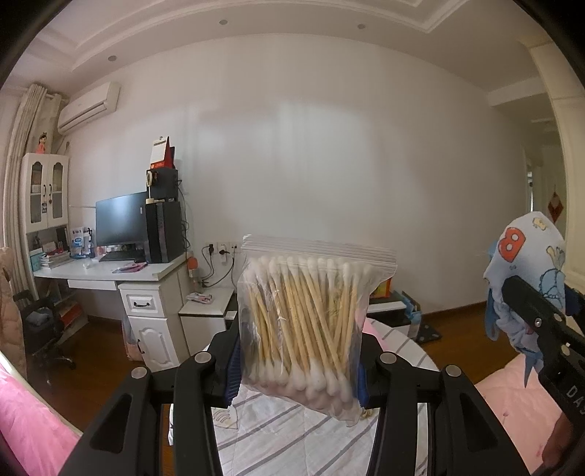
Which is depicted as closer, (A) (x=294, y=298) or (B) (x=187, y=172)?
(A) (x=294, y=298)

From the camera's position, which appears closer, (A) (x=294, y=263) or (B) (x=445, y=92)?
(A) (x=294, y=263)

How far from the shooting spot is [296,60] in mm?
1499

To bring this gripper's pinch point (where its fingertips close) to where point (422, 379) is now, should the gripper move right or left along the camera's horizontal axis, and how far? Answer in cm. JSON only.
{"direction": "right", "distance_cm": 4.6}

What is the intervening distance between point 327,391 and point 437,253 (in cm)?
242.6

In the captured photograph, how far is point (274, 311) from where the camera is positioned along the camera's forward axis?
0.092m

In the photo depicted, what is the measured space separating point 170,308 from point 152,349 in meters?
0.423

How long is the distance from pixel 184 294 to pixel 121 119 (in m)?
1.836

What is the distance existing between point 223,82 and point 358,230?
1769 mm

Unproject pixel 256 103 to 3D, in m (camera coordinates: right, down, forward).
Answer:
(-0.284, -1.297, 1.607)

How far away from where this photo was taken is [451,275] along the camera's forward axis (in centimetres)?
209.3

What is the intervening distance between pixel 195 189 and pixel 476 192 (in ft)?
9.322

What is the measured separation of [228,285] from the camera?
201.1 cm

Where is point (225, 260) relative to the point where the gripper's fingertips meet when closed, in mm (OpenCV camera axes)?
(-555, -27, 1820)

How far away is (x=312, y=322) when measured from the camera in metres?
0.089

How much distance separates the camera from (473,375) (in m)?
1.176

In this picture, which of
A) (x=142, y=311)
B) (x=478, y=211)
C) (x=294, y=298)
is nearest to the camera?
(x=294, y=298)

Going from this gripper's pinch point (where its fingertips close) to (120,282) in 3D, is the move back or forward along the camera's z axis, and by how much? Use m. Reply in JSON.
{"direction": "forward", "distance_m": 1.226}

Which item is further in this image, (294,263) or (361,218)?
(361,218)

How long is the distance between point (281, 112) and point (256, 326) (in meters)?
1.982

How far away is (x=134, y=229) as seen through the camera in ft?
5.274

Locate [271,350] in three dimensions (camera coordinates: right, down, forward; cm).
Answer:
(-0.8, 3.6, 8.9)

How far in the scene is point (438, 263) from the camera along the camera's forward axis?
80.55 inches

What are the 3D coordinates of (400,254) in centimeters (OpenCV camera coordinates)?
(102.1, -4.9, 200.4)

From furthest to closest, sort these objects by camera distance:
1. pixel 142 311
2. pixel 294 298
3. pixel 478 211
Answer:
pixel 478 211 > pixel 142 311 > pixel 294 298

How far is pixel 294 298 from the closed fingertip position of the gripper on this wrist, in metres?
0.043

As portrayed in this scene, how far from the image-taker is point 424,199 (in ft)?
6.177
